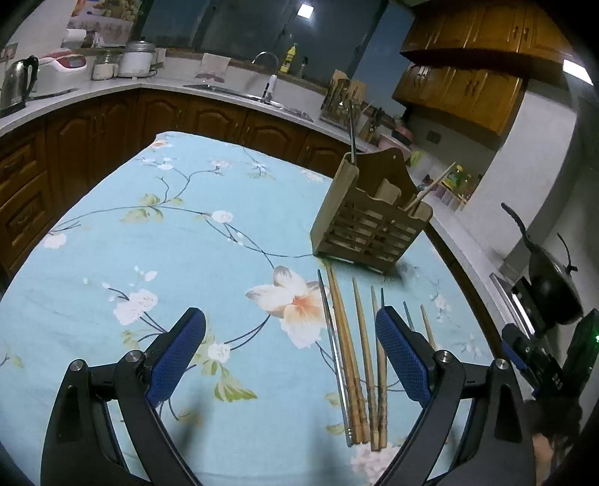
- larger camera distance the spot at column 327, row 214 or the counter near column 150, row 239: spot at column 327, row 214
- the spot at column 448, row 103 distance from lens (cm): 89
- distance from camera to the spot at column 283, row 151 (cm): 125
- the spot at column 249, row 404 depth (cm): 15
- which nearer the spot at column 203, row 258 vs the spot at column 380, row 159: spot at column 203, row 258
